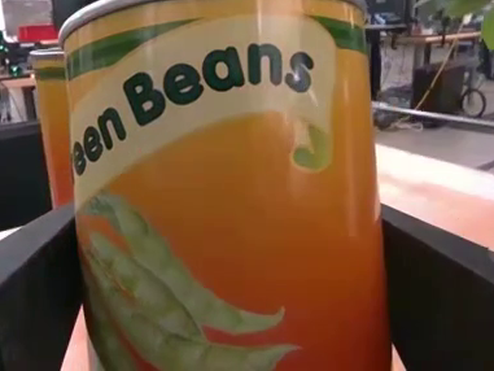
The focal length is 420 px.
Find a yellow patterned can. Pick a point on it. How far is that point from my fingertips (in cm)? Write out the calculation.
Where the fingertips would meet: pixel (225, 214), depth ≈ 11.0 cm
Yellow patterned can: pixel (224, 155), depth ≈ 7.0 cm
Ahead = object depth - fingertip depth = 7.0 - 11.0 = -4.0 cm
Right of the fingertips ≈ -0.4 cm
Down from the fingertips ≈ -1.7 cm
Total distance = sqrt(ahead^2 + right^2 + down^2) = sqrt((-4.0)^2 + (-0.4)^2 + (-1.7)^2) = 4.4 cm
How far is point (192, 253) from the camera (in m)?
0.070
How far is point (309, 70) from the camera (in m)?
0.073
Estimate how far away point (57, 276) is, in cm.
8.1
